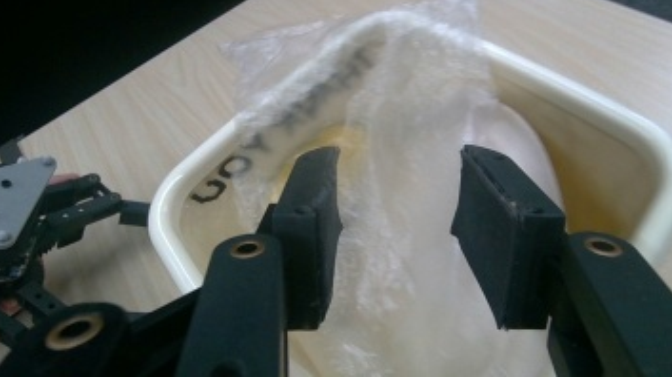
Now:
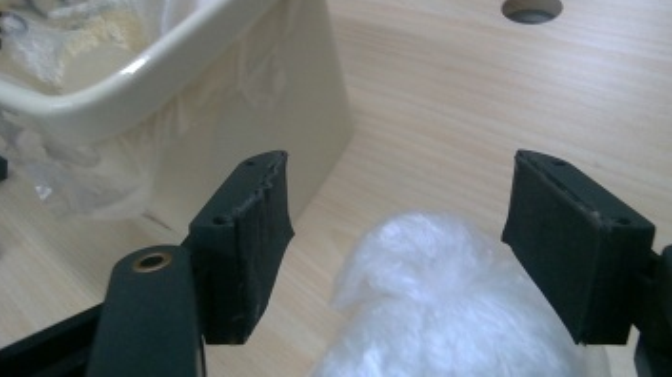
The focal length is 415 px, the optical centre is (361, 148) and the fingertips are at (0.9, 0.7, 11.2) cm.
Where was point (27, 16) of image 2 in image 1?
[253, 154]
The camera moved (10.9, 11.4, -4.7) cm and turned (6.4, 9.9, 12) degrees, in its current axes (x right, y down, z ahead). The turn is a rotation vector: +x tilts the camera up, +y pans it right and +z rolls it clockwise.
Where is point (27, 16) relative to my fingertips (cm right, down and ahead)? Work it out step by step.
Match in image 1: (253, 154)
Lens distortion: small
Without the rotation = (253, 154) rotated by (-6.4, -9.9, -12) degrees = (180, 234)
Disparity in y = 234 - 16 = 218 px
Pixels from centre = 234 - 148 = 86 px
Depth = (focal length * move down - pixels from centre * move ahead) / disparity = (415 * 11.4 - 86 * (-4.7)) / 218 = (4731 - (-404.2)) / 218 = 5135.2 / 218 = 23.6 cm
Right of the camera ≈ -19.2 cm
Down from the camera ≈ -7.6 cm
Offset = (right, down, depth) - fingertips = (-19.2, -7.6, 23.6) - (0.9, 0.7, 11.2) = (-20.1, -8.3, 12.4) cm
Would closing now pinch that exact spot? no
